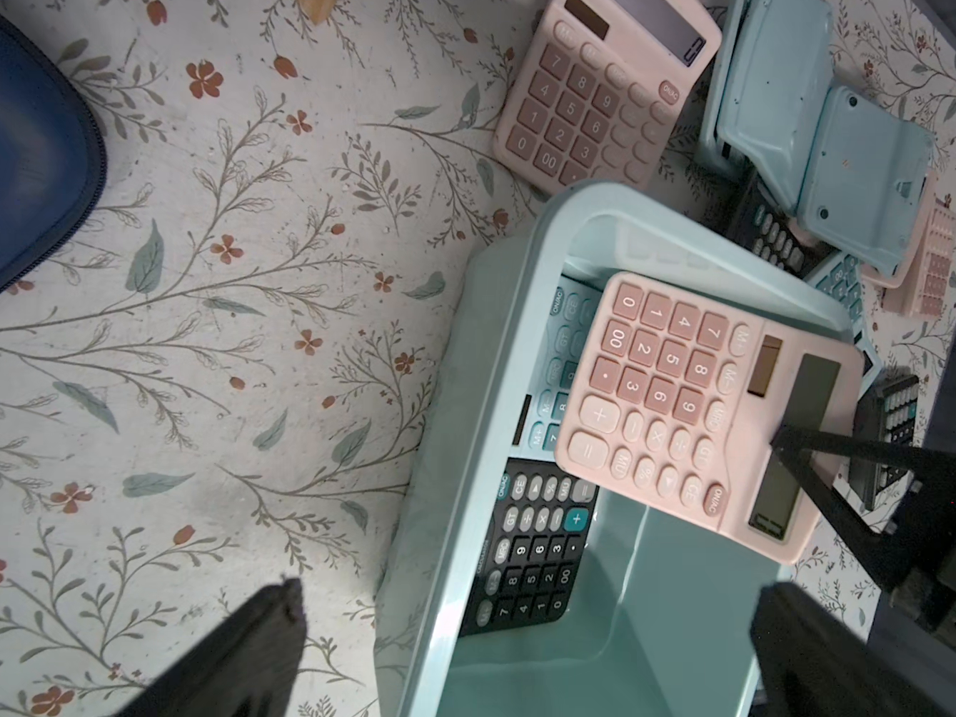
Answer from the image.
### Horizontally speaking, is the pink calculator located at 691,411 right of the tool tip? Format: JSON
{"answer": true}

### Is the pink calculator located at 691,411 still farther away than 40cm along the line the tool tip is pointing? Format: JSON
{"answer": false}

